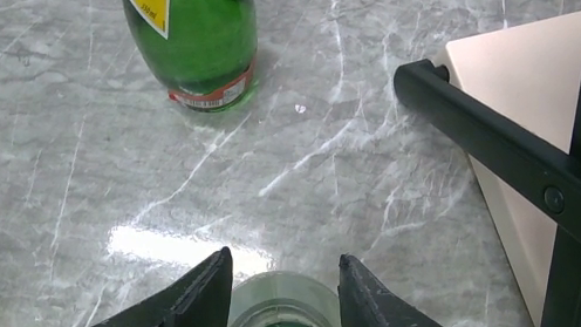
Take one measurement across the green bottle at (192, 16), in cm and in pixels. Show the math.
Physical span ~ 6.5 cm
Edges: (128, 19), (254, 15)
Span in the image = sqrt((254 - 128)**2 + (19 - 15)**2) = 126 px
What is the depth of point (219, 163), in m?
0.302
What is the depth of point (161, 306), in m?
0.097
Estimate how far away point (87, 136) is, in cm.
29.9
